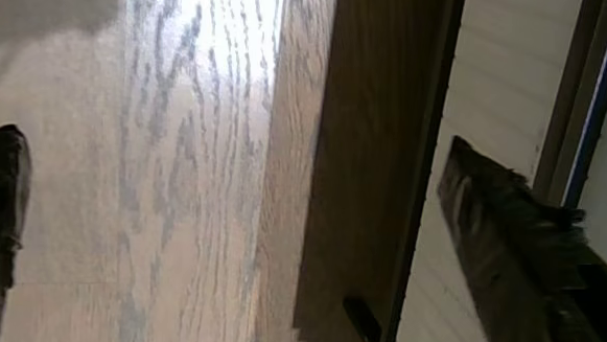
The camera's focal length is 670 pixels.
Operator: Is the spot at pixel (302, 212) or is the spot at pixel (514, 3) the farther one from the camera?
Robot: The spot at pixel (302, 212).
Operator: Find the real distance, not the image one, between the spot at pixel (533, 8) and the spot at pixel (302, 212). Report lengths in inches.
Robot: 12 inches.
Operator: Let me know the depth of the spot at pixel (520, 21). Report lengths in inches.
Robot: 16 inches.
Operator: How far from the camera would you say the spot at pixel (526, 142) is, in inches?
Robot: 16 inches.
Operator: the depth at the spot at pixel (110, 48), in inches?
Robot: 21 inches.
Operator: At what distance from the camera does the spot at pixel (91, 310) appear, in inches?
Robot: 24 inches.
Operator: The spot at pixel (533, 8) is how far from the camera, in inches?
Robot: 16 inches.
Operator: Checking: how far is the spot at pixel (526, 142) from the spot at pixel (514, 3), in inches?
Robot: 3 inches.
